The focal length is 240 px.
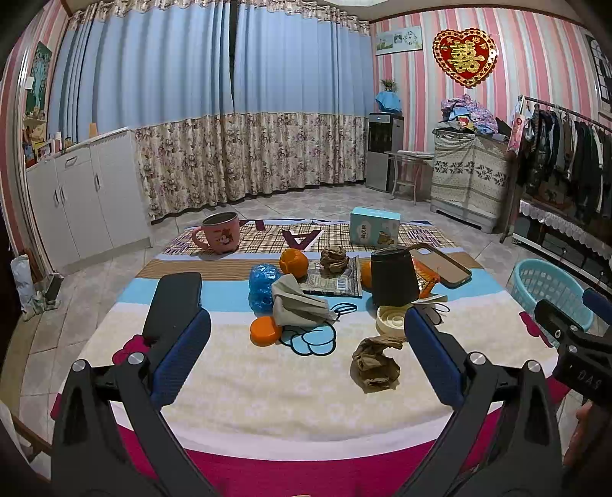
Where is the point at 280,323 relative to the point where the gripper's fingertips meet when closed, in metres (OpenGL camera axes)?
(-0.030, -0.061, -0.140)

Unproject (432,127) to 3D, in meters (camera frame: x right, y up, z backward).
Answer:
(1.543, 1.408, -2.330)

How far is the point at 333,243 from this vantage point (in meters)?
0.522

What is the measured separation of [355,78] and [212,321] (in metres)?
3.357

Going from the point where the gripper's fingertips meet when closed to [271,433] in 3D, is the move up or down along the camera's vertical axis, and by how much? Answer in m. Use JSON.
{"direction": "down", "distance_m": 0.141}

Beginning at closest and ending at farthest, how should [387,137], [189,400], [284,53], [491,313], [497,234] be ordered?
[189,400], [491,313], [497,234], [284,53], [387,137]

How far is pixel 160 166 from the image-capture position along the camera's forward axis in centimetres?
190.0

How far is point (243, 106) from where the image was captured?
2.111m

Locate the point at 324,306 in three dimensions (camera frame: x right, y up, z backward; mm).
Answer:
(24, -82, -301)

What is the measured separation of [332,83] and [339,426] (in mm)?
3180

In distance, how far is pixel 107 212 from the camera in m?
1.274

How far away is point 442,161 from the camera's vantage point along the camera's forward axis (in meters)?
1.965

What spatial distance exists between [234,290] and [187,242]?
24.7 centimetres

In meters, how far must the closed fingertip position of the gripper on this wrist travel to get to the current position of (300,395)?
0.142

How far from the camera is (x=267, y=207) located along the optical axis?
2.323m

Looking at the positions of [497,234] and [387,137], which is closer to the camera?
[497,234]

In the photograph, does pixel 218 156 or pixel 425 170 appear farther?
pixel 425 170

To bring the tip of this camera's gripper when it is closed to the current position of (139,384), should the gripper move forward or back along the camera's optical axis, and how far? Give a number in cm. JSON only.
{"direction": "back", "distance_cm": 8.2}

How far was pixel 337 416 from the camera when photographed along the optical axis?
18.2 centimetres

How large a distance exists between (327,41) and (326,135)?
1.333m

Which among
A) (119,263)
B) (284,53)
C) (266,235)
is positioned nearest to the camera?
(266,235)

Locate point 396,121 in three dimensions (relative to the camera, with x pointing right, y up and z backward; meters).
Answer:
(1.163, 1.554, -2.573)

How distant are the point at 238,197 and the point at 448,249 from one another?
2.303 m

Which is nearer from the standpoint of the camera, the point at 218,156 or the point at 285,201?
the point at 218,156

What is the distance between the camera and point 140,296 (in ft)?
1.090

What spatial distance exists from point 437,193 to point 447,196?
13.8cm

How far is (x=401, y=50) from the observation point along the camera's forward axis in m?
2.165
